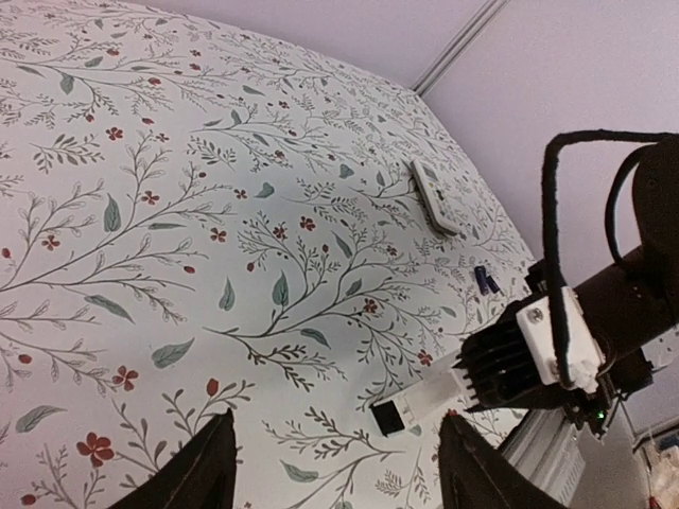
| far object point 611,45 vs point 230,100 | Point 611,45. |
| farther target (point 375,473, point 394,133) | Point 394,133. |
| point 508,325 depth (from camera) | 14.4 centimeters. |
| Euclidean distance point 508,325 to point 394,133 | 50.9 centimeters. |
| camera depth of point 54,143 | 22.3 centimeters. |
